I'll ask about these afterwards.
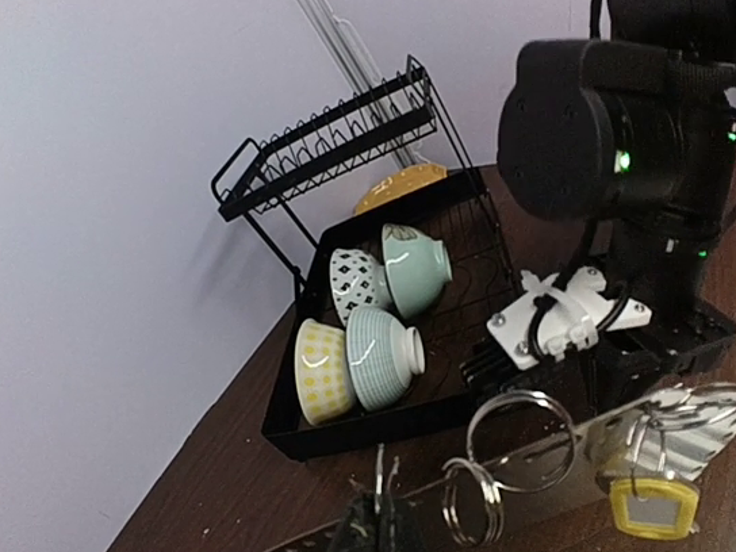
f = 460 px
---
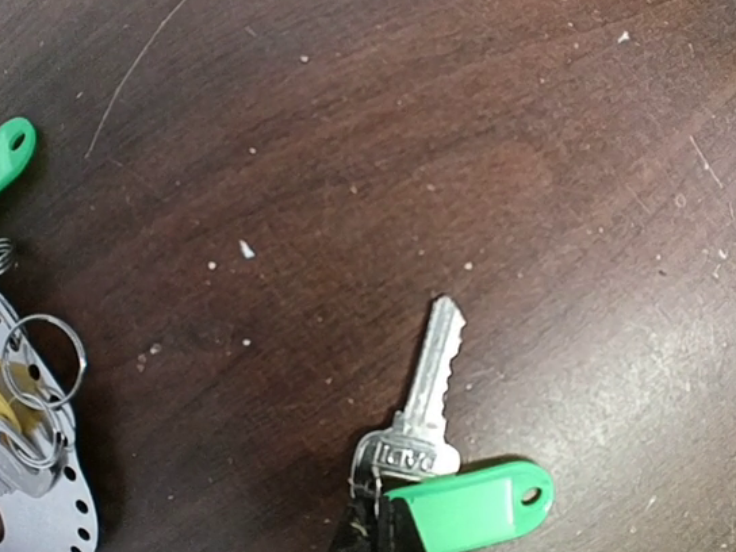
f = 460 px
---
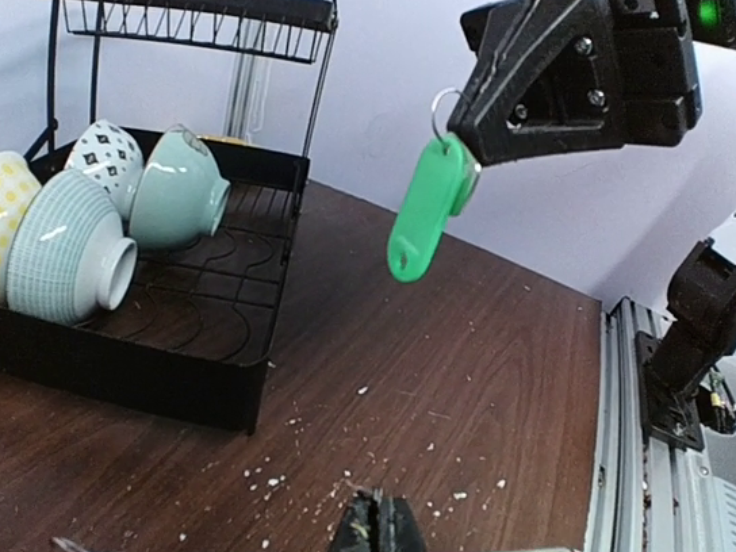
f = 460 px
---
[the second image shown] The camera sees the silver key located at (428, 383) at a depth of 0.103 m.
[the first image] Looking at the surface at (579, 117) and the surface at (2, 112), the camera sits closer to the surface at (579, 117).
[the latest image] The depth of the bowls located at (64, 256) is 0.224 m.
